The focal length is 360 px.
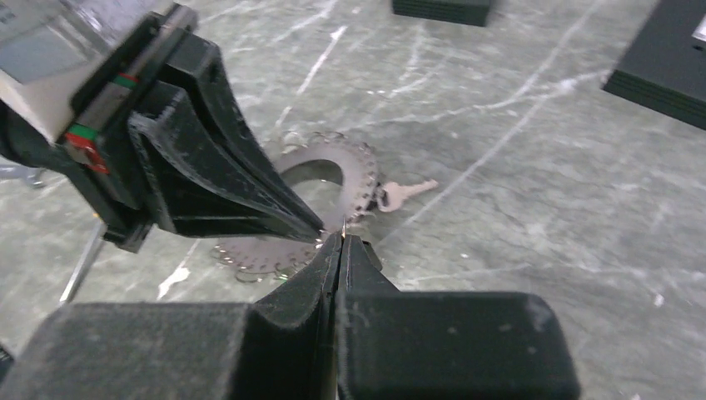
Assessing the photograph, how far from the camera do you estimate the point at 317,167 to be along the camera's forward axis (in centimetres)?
30.9

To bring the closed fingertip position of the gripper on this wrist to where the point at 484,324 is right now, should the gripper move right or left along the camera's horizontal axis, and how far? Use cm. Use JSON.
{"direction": "right", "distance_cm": 1.7}

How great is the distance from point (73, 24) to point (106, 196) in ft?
0.252

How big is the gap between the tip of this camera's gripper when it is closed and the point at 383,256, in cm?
14.3

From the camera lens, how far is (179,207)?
17.5cm

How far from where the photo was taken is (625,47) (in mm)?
323

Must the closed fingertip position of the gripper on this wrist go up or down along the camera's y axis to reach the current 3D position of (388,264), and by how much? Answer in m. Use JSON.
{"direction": "down", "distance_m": 0.033}

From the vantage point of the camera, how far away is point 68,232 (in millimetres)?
351

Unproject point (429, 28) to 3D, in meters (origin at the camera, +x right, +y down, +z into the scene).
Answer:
(0.072, -0.175, 0.372)

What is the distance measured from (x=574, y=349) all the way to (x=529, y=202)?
0.108m

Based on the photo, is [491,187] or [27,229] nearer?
[491,187]

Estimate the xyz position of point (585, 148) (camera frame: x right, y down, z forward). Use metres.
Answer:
(0.185, -0.040, 0.292)

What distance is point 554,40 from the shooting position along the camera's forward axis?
1.113 ft

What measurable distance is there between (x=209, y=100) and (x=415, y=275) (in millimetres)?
194

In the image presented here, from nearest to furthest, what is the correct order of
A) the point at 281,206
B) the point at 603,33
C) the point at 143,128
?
1. the point at 143,128
2. the point at 281,206
3. the point at 603,33

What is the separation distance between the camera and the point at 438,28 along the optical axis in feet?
1.213

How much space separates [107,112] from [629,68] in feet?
1.159

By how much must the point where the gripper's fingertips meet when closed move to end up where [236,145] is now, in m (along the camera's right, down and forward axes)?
(-0.051, -0.043, 0.016)

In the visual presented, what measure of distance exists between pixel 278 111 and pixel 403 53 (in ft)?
0.456

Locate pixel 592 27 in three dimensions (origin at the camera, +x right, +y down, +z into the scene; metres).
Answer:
(0.220, -0.162, 0.338)

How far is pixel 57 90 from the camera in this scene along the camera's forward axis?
0.105m

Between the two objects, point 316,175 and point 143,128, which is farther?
point 316,175

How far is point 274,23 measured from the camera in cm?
41.7

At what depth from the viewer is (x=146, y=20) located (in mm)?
134

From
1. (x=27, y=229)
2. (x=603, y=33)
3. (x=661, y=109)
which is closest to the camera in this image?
(x=661, y=109)

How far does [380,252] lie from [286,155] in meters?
0.126

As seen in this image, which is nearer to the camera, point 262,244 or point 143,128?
point 143,128
